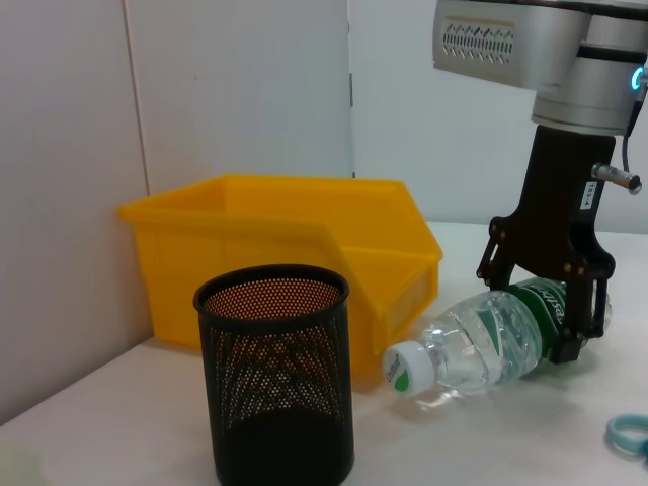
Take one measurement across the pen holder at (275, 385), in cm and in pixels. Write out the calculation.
True size ≈ 7.7 cm
Edges: (205, 378), (351, 373)
Apparent size = √((351 − 205)² + (378 − 373)²) = 146 px
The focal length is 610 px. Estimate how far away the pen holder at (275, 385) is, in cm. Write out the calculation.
Depth = focal length × true size / apparent size = 610 × 7.7 / 146 = 32.2 cm
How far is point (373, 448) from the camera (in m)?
0.359
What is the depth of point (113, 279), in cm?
49.6
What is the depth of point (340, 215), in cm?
53.2
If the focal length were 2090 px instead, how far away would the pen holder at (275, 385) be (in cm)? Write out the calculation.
Depth = focal length × true size / apparent size = 2090 × 7.7 / 146 = 110.2 cm
